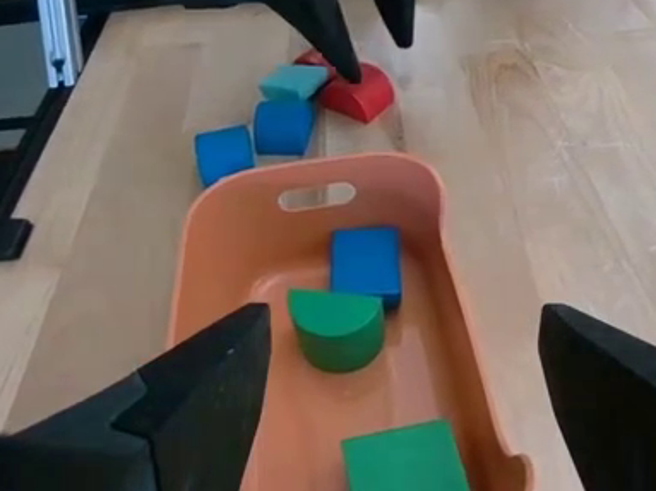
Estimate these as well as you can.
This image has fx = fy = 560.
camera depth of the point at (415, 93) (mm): 352
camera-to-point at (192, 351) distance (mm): 83
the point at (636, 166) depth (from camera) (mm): 287
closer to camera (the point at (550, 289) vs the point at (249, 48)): point at (550, 289)
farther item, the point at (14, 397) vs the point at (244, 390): point at (14, 397)
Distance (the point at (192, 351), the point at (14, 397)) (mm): 205
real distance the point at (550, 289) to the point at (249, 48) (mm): 283
